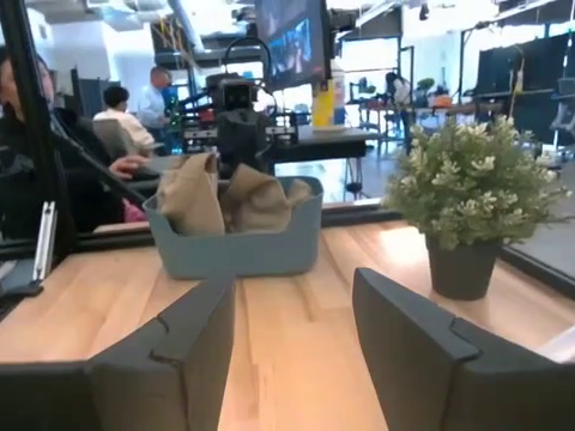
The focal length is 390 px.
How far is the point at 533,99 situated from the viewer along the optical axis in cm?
475.5

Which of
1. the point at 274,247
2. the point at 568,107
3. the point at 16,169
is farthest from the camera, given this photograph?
the point at 568,107

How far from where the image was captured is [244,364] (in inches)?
15.42

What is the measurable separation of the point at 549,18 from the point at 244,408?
5.820 m

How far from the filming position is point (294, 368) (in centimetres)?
38.3

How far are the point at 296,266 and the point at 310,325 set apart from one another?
0.467 feet

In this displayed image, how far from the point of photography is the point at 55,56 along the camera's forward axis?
4.541m

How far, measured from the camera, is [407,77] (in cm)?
511.1

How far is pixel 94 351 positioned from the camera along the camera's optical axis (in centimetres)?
42.2

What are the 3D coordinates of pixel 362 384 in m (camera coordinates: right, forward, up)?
(0.068, 0.358, -0.155)

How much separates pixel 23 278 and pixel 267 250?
0.431 m

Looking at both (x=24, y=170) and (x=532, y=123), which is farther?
(x=532, y=123)

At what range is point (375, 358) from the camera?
0.092 m

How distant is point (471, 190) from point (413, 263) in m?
0.216

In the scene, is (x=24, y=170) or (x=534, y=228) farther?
(x=24, y=170)

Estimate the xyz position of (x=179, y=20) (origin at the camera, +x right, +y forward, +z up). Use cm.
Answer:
(-134.6, 472.1, 240.9)

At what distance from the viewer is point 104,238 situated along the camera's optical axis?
75.5 cm
